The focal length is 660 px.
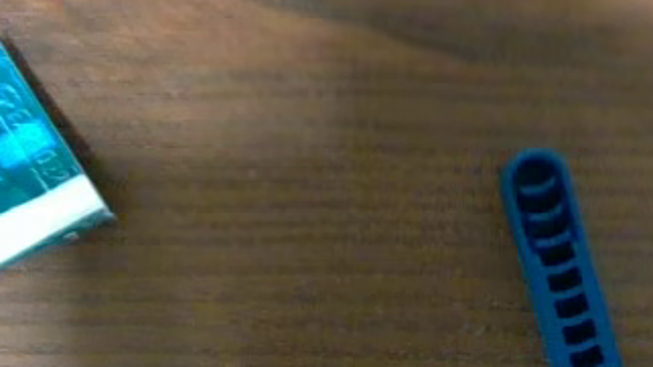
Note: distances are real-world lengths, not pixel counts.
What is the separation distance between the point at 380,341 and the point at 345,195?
0.083ft

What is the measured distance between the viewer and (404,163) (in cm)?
11.2

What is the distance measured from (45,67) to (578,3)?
0.089 m

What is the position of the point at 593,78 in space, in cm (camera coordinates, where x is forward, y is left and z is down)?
(10.9, -4.6, -1.8)

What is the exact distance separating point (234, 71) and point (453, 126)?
37 millimetres

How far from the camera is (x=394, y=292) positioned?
0.111 m

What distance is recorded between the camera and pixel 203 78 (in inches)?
4.63

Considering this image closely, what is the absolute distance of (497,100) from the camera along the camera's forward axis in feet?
0.365

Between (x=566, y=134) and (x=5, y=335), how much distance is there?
0.326 ft

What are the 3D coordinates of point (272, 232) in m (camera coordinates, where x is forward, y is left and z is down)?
(0.114, 0.008, 0.008)

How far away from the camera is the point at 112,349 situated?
116mm

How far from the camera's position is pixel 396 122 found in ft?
0.371

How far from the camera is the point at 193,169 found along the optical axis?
0.382 feet

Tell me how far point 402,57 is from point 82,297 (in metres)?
0.066

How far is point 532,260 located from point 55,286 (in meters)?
0.079

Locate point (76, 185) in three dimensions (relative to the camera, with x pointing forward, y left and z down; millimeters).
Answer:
(112, 38, 1)

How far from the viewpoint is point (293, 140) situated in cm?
11.5

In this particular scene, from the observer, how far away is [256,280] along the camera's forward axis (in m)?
0.114
